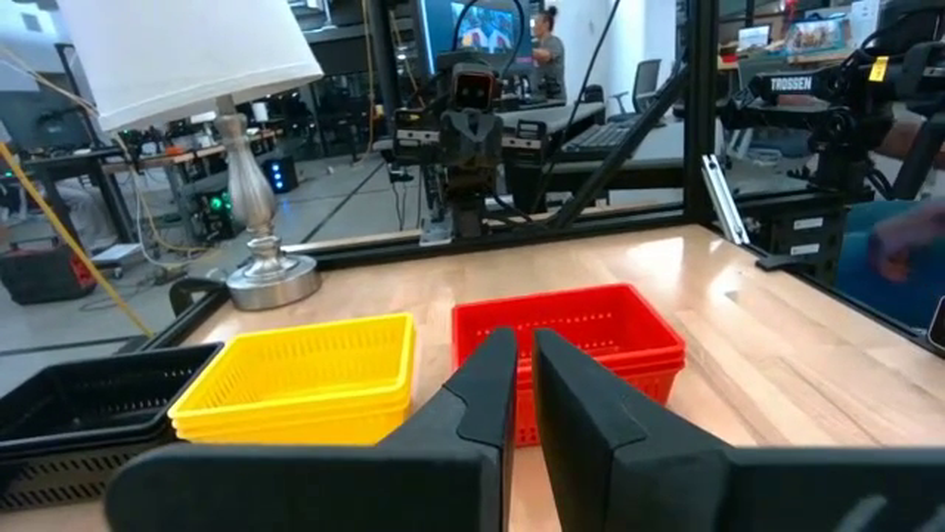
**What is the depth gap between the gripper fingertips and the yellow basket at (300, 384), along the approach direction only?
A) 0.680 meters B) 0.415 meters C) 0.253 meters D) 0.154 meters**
C

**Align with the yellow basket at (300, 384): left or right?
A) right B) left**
B

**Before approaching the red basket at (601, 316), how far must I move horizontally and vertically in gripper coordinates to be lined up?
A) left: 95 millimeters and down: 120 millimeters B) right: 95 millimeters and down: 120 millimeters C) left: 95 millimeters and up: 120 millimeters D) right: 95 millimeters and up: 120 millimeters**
B

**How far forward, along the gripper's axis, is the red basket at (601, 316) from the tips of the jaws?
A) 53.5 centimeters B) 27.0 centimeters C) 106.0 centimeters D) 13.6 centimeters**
B

